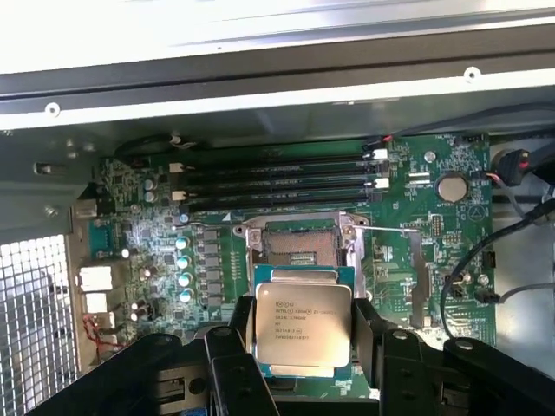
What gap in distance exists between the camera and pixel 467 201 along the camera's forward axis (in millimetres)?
257

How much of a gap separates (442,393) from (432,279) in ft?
0.604

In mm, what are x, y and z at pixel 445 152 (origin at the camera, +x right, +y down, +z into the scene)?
(127, -45, 256)

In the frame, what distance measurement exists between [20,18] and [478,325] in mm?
321

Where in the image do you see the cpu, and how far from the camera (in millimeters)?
[303,323], 139 millimeters

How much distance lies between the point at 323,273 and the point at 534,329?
0.235 m

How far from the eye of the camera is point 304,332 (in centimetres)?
13.9

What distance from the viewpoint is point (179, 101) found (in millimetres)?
113

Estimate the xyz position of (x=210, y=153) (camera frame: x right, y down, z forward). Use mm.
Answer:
(-52, -46, 268)

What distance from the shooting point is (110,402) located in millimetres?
76

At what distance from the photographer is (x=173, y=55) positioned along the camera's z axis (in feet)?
0.361

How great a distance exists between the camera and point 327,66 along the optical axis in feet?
0.353

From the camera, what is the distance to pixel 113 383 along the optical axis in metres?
0.080

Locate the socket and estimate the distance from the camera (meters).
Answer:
[299, 245], 0.261 meters

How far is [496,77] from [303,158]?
6.40 inches

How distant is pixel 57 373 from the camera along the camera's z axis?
226mm

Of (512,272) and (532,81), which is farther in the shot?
(512,272)

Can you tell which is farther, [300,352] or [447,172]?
[447,172]
